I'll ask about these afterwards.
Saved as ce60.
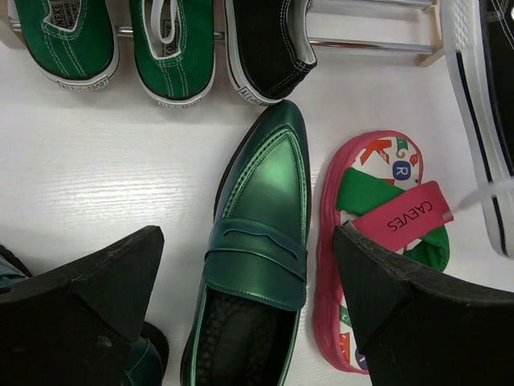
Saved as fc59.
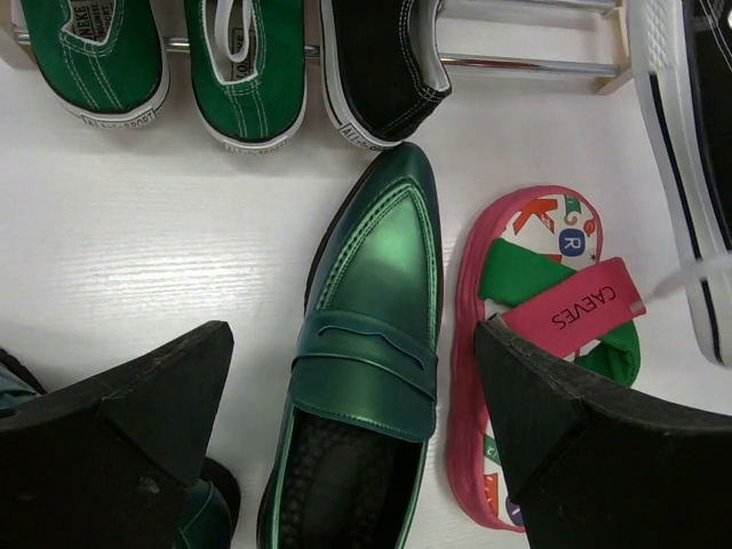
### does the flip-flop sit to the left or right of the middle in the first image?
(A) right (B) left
A

